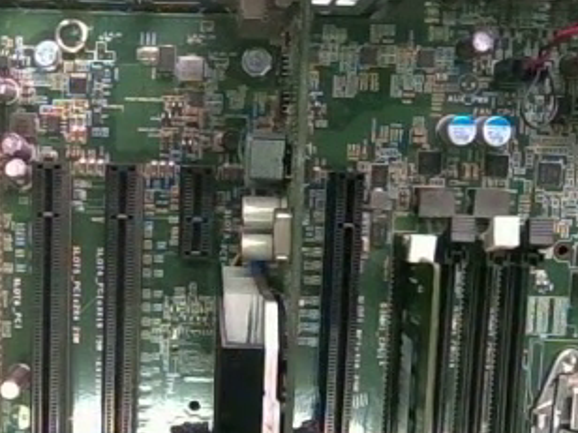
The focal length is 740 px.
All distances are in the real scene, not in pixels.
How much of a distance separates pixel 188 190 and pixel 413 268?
0.066 metres

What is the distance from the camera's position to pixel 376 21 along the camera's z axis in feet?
0.683

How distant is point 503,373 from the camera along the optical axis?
216mm

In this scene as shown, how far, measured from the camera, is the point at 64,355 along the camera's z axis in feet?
0.680

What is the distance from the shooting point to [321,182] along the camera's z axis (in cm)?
21.0

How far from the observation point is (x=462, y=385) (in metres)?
0.216

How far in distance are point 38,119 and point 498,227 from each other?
0.421 feet

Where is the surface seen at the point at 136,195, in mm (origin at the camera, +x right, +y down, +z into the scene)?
(-43, -6, 206)

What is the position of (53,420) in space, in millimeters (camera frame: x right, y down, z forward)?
(-68, 59, 207)

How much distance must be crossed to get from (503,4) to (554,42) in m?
0.022

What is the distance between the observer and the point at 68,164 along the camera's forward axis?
203 mm

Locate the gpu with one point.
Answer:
(246, 400)

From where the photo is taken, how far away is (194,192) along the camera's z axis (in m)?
0.206

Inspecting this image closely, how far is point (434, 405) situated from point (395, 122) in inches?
3.21

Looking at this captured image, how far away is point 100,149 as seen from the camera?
0.673 feet
